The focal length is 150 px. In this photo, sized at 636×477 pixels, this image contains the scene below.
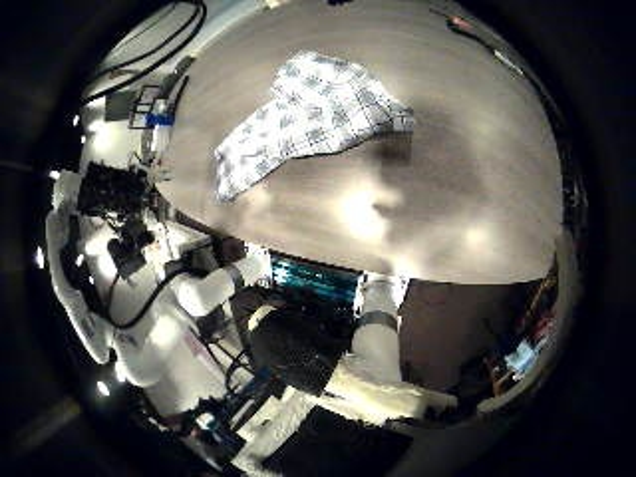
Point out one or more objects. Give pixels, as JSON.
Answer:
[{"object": "table", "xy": [448, 189]}]

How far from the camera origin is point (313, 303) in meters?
0.505

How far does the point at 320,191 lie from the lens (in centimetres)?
32.5

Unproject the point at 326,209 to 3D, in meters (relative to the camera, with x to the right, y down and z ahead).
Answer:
(0.032, -0.055, 0.329)

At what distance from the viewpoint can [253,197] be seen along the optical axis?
16.18 inches

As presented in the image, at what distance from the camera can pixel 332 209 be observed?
323 millimetres

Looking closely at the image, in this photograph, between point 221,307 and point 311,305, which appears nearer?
point 311,305

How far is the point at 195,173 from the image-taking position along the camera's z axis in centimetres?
53.4

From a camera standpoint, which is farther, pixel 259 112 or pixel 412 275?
pixel 259 112

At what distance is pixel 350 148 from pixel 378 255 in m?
0.229

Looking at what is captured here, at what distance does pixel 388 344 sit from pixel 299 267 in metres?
0.363

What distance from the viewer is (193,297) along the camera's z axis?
1.004 feet

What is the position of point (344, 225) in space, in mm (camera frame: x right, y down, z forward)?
(70, -20, 320)

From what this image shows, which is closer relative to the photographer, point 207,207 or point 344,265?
point 344,265

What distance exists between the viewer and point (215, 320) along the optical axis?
1.385m

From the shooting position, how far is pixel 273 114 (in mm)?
299

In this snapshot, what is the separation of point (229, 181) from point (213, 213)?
20.5 cm

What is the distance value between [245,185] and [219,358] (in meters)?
4.955
